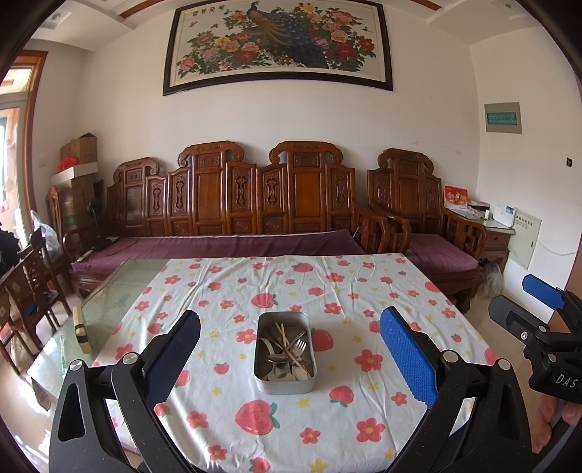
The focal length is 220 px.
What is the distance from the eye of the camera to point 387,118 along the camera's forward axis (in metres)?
1.402

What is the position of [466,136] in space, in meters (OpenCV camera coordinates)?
(1.621, -1.029, 1.393)

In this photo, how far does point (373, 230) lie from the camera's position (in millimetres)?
1182

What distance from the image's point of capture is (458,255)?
3.746ft

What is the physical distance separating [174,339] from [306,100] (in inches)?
66.99

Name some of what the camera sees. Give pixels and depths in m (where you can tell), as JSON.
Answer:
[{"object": "metal tin", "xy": [284, 352], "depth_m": 0.471}, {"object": "tabletop", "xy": [120, 291], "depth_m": 0.670}, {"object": "small pale block", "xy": [82, 333]}, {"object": "strawberry-and-flower cloth", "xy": [327, 291], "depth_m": 0.719}]

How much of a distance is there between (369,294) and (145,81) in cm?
221.3

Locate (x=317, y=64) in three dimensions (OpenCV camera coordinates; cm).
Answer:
(19.4, -135.2, 123.1)

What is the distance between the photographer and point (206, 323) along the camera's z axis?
568mm

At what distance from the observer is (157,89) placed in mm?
1241

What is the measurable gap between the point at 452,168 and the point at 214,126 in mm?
2014

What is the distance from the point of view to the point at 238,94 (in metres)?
1.330

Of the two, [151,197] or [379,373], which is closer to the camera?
[379,373]

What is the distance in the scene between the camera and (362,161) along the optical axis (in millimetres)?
1533

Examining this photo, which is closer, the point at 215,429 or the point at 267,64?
the point at 215,429

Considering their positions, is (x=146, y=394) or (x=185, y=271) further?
(x=185, y=271)

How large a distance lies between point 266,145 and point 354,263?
3.565 ft

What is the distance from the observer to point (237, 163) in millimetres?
1483
